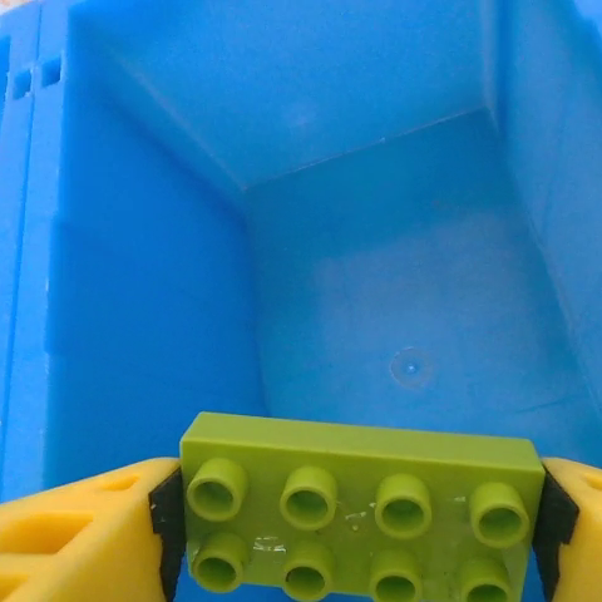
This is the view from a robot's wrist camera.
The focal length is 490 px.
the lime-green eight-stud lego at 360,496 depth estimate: 8.7 cm
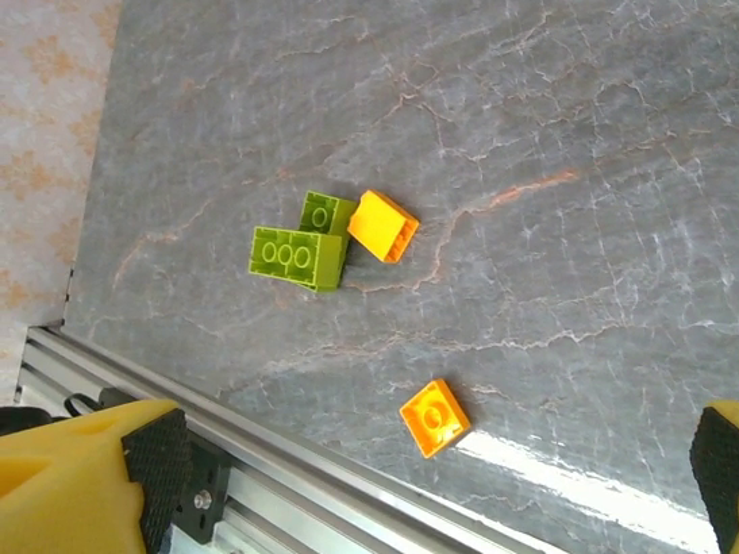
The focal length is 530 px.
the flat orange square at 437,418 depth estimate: 30.2 cm
